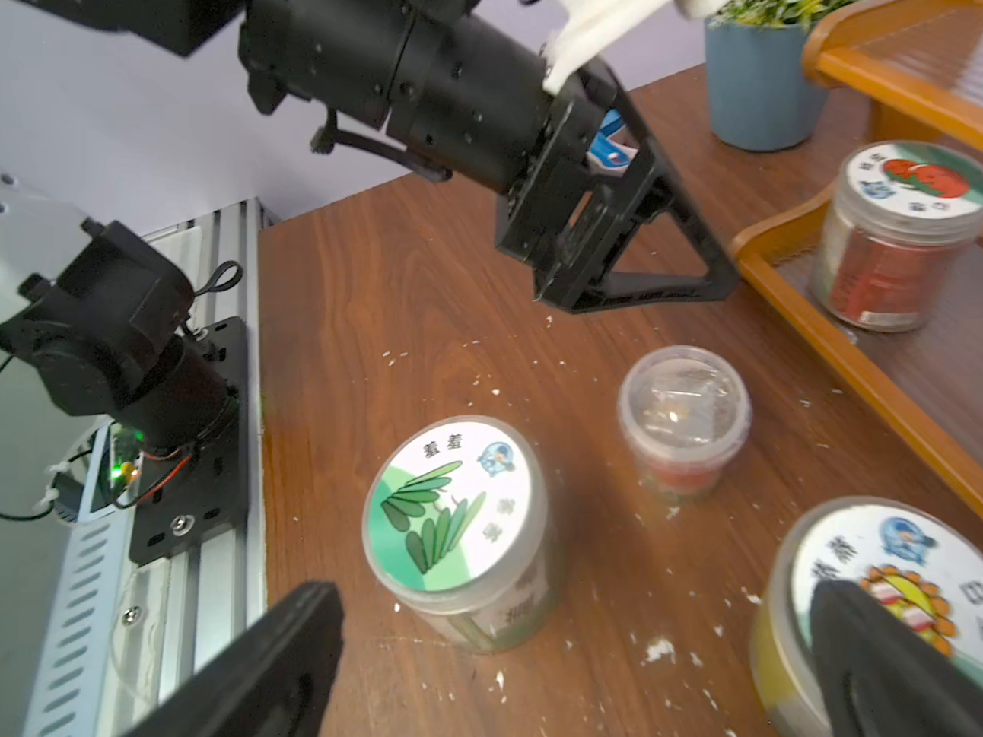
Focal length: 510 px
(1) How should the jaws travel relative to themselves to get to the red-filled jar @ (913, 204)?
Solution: 20.8 centimeters to the right, 1.1 centimeters up, 23.5 centimeters forward.
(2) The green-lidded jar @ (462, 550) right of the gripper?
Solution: No.
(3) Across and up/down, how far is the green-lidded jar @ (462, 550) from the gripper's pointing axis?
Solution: 4.1 centimeters to the left, 9.8 centimeters down.
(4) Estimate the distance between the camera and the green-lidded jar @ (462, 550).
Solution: Around 22.6 centimeters.
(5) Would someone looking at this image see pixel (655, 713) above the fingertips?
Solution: No.
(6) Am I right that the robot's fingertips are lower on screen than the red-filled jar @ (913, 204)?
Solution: Yes.
